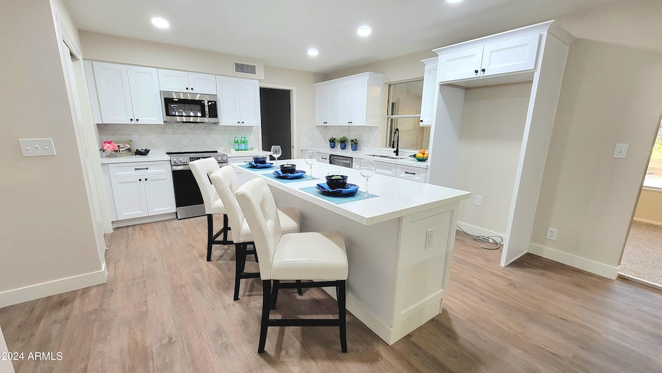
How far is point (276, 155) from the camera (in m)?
2.73
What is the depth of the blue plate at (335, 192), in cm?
162.1
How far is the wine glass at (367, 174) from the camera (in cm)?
174.0
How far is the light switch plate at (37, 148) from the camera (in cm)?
196.2
